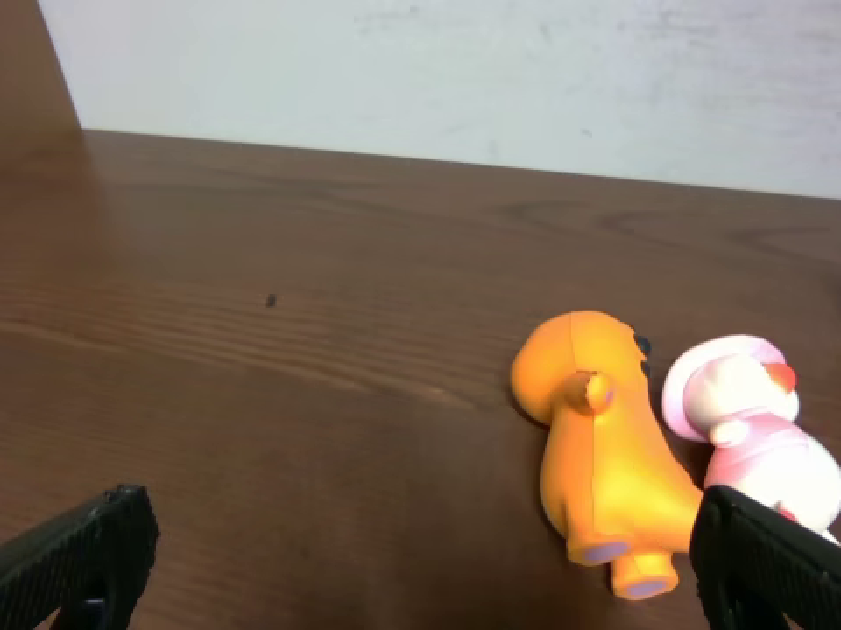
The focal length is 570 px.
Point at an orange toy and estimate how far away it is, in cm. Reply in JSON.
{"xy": [622, 497], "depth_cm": 22.3}
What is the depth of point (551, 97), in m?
0.550
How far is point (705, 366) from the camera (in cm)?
29.3
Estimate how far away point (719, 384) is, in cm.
28.3
